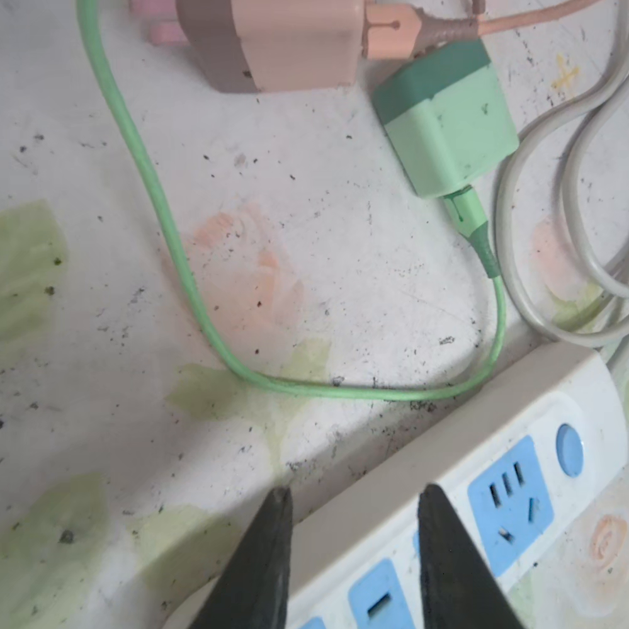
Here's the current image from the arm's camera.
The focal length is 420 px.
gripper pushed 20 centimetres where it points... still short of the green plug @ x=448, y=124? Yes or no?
No
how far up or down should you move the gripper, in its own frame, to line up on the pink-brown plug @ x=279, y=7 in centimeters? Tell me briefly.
A correction of 9.6 centimetres up.
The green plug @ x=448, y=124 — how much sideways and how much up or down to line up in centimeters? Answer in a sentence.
Move 3.2 centimetres to the right and 6.4 centimetres up to align with the green plug @ x=448, y=124.
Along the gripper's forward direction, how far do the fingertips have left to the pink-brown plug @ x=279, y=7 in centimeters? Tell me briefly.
Around 5.7 centimetres forward.
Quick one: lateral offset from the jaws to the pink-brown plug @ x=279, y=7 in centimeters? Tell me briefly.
About 1.9 centimetres to the left, I think.
